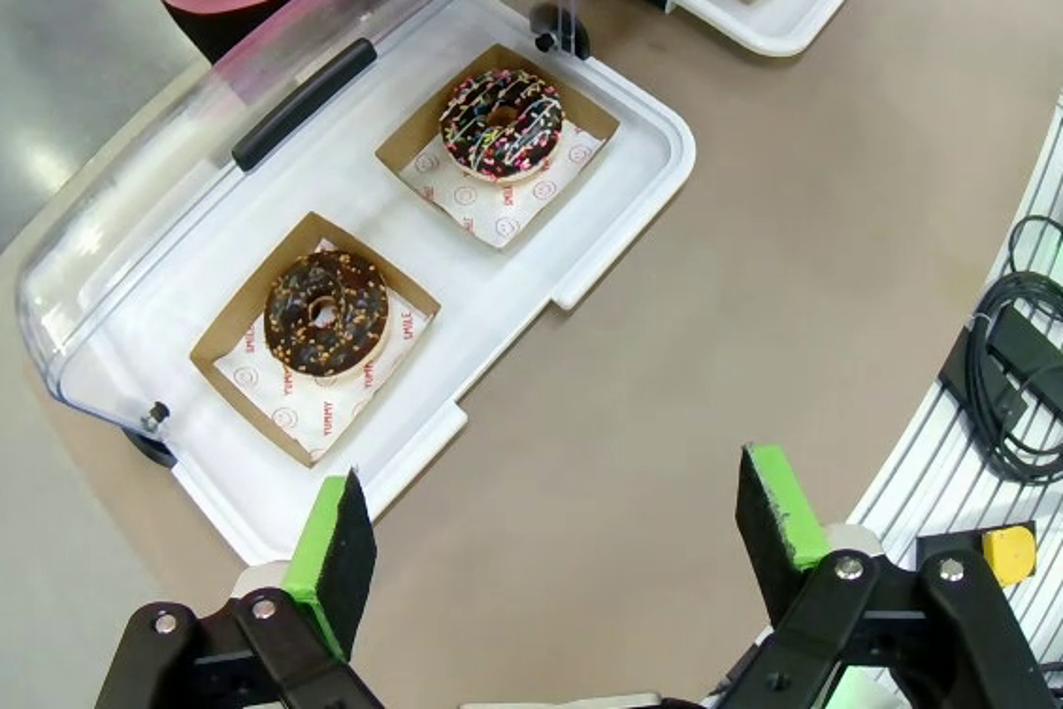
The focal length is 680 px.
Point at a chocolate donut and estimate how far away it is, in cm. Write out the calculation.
Location: (340, 283)
Opposite edges: (326, 251), (326, 376)
Size in pixels = 376 − 251 = 125 px
Real size ≈ 8.8 cm
Distance from the camera = focal length × real size / size in pixels = 680 × 8.8 / 125 = 47.9 cm
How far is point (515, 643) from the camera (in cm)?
40.8
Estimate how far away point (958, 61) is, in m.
0.58
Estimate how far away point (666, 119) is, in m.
0.52
